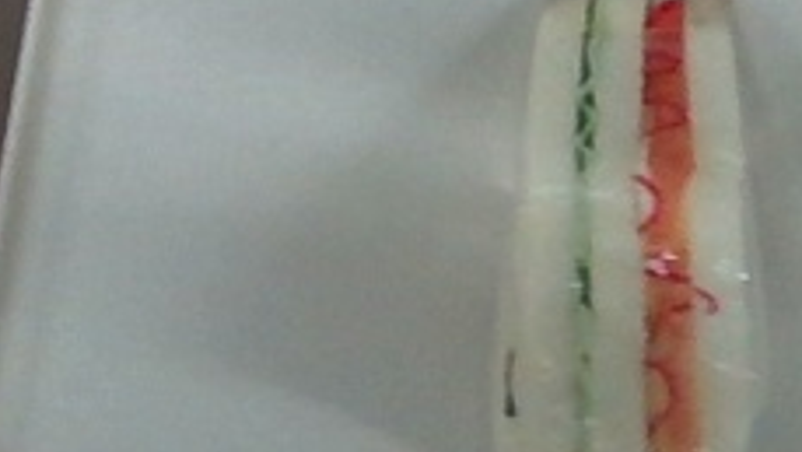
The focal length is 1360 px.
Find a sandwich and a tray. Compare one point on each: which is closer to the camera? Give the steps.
Sandwich: pixel (625, 278), depth ≈ 31.4 cm
Tray: pixel (260, 99), depth ≈ 37.3 cm
Depths: 31.4 < 37.3
Answer: sandwich
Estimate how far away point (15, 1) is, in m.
0.377
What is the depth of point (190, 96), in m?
0.375
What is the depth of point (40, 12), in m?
0.369
